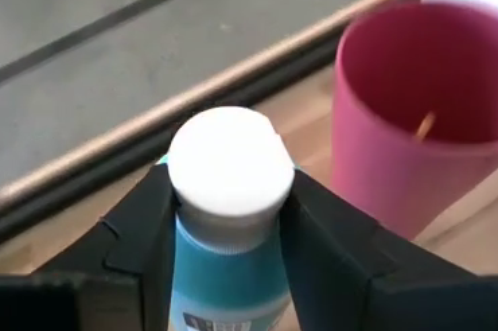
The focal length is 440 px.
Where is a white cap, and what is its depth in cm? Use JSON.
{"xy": [230, 167], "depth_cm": 8.9}
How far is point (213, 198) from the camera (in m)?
0.086
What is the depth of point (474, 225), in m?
0.248
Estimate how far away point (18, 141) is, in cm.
141.9
